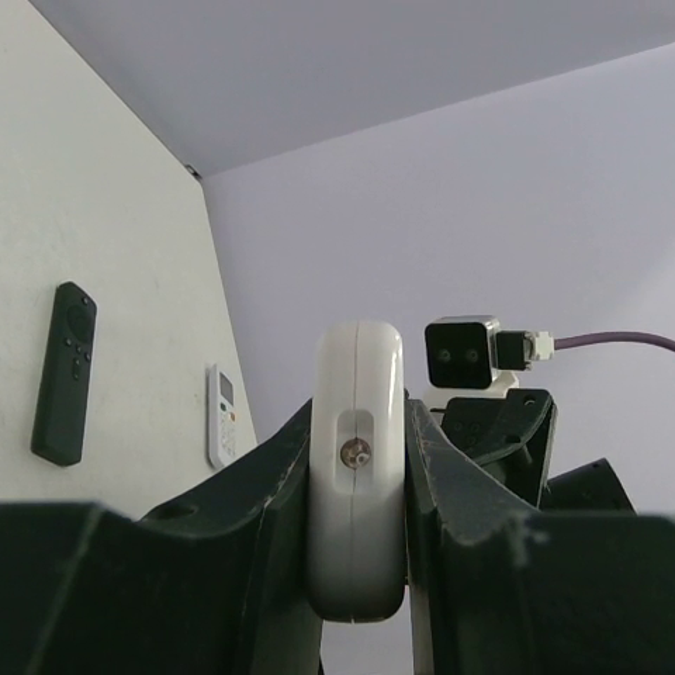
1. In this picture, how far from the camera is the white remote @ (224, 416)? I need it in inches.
Approximately 26.8 inches.
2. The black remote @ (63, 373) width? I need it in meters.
The black remote @ (63, 373): about 0.035 meters.
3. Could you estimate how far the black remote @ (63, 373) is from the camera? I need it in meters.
Somewhere near 0.409 meters.
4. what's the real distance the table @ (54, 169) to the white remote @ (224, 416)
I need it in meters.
Roughly 0.326 meters.
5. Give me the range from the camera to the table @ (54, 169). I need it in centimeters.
The camera is 49.3 centimeters from the table @ (54, 169).
